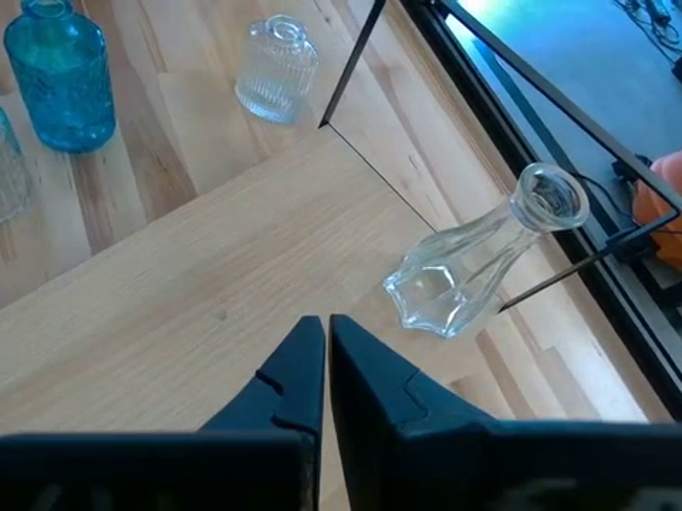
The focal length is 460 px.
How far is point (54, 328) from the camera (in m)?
0.261
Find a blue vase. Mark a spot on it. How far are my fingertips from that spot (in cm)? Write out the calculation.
Where the fingertips would meet: at (327, 333), depth ≈ 10.9 cm
Blue vase: at (53, 40), depth ≈ 29.7 cm
Ahead = object depth - fingertip depth = 29.7 - 10.9 = 18.8 cm
Right of the fingertips ≈ -16.0 cm
Down from the fingertips ≈ -15.8 cm
Straight-line distance = sqrt(ahead^2 + right^2 + down^2) = sqrt(18.8^2 + (-16.0)^2 + (-15.8)^2) = 29.3 cm
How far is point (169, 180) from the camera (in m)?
0.375
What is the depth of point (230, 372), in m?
0.272
